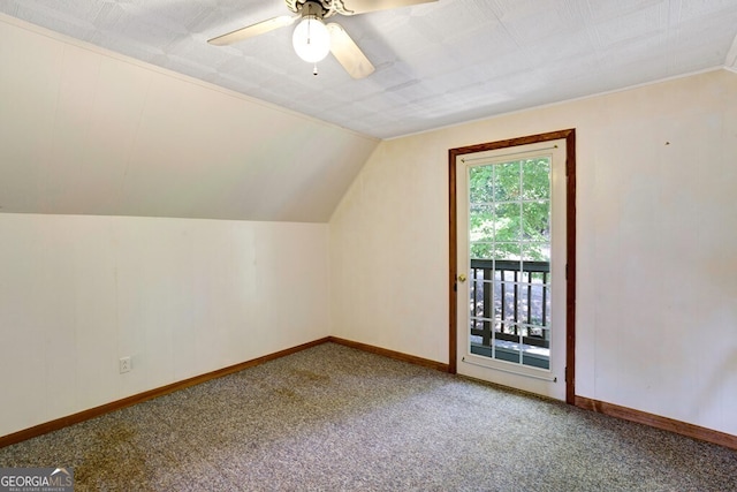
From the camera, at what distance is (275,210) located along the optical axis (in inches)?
148

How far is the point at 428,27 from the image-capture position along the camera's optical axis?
1.77 meters

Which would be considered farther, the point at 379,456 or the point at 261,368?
the point at 261,368

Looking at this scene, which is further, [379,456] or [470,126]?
[470,126]

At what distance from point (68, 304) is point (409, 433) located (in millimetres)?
2544

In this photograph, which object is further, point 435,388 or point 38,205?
point 435,388

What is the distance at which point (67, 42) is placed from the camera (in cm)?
181

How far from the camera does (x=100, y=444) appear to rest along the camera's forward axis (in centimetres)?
228

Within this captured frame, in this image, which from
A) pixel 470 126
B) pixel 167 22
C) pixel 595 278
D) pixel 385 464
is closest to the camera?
pixel 167 22

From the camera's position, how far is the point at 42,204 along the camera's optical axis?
2.38 meters

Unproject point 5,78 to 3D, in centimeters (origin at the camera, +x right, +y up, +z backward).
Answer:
(-182, 84, -179)

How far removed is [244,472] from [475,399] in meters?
1.80

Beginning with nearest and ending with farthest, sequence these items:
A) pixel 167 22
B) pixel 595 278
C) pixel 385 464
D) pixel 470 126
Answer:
pixel 167 22 → pixel 385 464 → pixel 595 278 → pixel 470 126

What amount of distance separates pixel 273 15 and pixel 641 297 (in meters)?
2.89

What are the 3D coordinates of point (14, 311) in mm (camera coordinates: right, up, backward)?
(-2295, -425, -2316)

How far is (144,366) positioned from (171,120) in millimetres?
1956

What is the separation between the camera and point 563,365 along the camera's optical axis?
9.26ft

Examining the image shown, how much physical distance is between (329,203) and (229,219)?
1.20m

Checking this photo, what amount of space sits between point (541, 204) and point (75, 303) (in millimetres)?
3611

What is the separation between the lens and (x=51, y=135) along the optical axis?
2.10m

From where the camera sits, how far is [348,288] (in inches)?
170

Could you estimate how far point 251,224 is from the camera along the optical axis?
369 cm

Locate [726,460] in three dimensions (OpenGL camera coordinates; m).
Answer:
(2.10, -1.26, -2.10)
